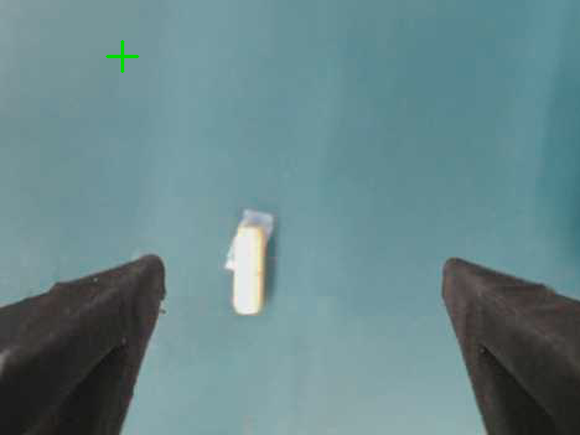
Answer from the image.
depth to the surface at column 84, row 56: 9.0 inches.
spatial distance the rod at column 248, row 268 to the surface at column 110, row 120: 2.3 inches.
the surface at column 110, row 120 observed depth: 9.1 inches.
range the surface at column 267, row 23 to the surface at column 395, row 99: 1.7 inches.
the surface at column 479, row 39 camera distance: 9.2 inches.
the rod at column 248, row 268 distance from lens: 9.2 inches.
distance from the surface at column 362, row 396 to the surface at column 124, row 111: 4.4 inches.
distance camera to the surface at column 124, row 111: 9.1 inches.
